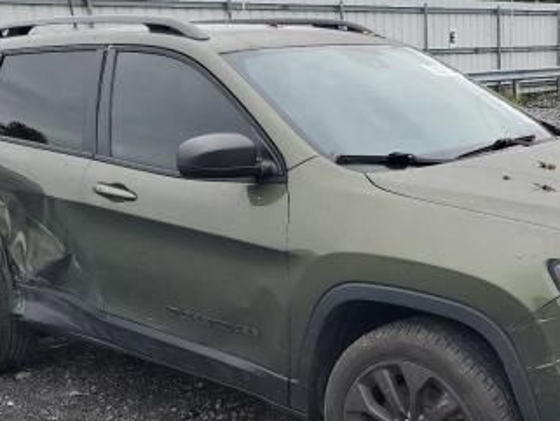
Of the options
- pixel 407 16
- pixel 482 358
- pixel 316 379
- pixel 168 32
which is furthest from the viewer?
pixel 407 16

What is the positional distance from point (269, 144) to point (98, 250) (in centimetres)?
106

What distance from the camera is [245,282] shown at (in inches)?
131

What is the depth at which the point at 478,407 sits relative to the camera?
267 centimetres

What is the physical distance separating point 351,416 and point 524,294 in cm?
86

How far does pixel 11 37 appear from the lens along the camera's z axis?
16.1 ft

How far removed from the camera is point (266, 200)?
326 cm

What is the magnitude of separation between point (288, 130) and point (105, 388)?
2068mm

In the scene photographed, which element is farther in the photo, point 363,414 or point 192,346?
point 192,346

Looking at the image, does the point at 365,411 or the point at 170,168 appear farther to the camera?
the point at 170,168

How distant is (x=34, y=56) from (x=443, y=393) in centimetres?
279

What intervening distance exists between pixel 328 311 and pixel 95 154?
1500 millimetres

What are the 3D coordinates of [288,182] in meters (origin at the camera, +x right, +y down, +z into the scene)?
(0.03, -0.10, 3.21)

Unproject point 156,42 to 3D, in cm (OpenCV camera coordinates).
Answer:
(-52, -71, 388)

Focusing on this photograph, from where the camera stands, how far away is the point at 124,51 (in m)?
4.01

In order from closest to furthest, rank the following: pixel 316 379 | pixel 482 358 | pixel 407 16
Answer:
pixel 482 358, pixel 316 379, pixel 407 16

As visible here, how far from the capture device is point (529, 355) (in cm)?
254

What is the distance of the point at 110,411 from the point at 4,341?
28.7 inches

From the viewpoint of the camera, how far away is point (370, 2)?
21279mm

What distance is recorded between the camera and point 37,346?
487 centimetres

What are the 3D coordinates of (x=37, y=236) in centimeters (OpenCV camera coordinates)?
(-114, 13, 428)

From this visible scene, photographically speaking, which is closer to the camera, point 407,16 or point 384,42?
point 384,42

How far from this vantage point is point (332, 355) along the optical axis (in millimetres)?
3194
